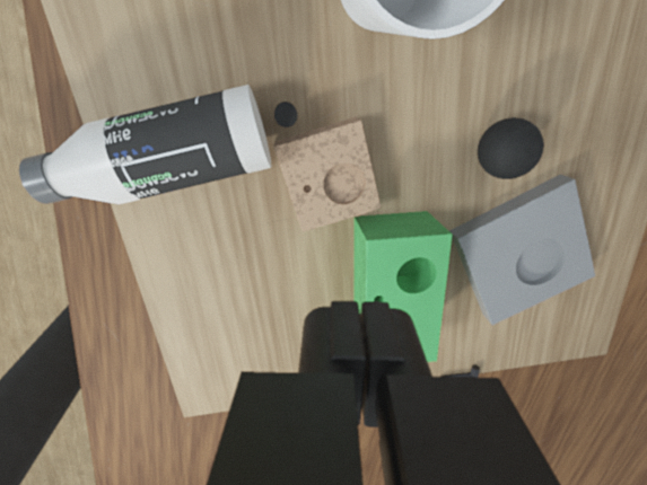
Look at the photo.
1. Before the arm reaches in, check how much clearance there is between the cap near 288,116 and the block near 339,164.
8 mm.
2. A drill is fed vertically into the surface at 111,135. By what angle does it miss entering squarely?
41 degrees.
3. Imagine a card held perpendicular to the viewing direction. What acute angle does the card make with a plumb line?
65 degrees.
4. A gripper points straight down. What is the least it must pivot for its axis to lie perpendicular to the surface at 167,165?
13 degrees.
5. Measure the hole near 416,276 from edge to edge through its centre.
30 mm.
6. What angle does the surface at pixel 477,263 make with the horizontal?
0 degrees.
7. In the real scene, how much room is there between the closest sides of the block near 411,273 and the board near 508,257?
21 mm.
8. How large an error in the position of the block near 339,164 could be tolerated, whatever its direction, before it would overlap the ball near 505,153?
77 mm.
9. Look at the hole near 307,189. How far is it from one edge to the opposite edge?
6 mm.
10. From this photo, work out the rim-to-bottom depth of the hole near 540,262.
8 mm.
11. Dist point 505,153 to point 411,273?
110 mm.
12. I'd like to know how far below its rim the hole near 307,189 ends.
4 mm.
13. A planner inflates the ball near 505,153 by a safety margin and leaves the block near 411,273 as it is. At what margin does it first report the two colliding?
49 mm.
